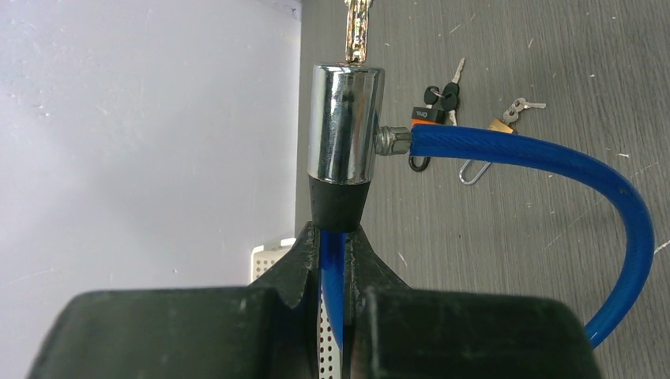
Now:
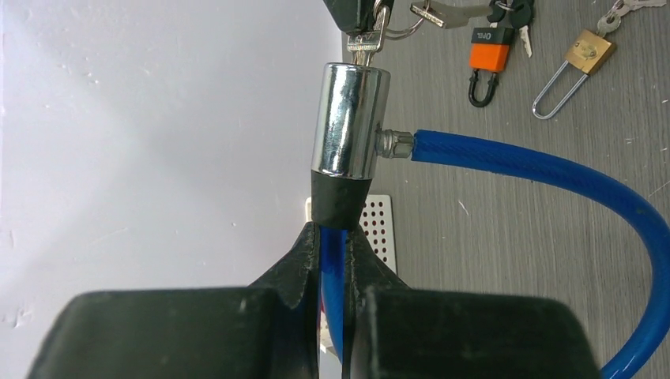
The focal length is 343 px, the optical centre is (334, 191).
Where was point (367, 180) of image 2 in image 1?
moved
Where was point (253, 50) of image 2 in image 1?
[214, 103]
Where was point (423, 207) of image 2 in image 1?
hidden
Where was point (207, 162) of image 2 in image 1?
[155, 205]
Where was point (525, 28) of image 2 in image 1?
[452, 111]
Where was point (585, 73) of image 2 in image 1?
hidden
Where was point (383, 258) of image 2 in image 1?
hidden
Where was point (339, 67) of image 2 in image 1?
moved
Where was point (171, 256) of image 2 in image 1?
hidden
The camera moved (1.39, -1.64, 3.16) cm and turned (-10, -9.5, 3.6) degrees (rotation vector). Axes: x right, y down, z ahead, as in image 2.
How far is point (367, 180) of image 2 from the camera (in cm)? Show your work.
Match in image 1: it moved, so can't triangulate
Estimated depth ~ 12.4 cm
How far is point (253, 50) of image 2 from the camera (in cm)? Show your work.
Match in image 1: (214, 103)
Lens distortion: small
Corrected for the turn = (214, 103) rotated by (10, 9.5, -3.6) degrees = (263, 47)
Disparity in x = 263 - 253 = 10 px
Pixels from centre = 263 - 334 = -71 px
Depth = (focal length * move right - pixels from centre * move ahead) / disparity = (343 * 1.39 - (-71) * 3.16) / 10 = (476.77 - (-224.36)) / 10 = 701.13 / 10 = 70.1 cm
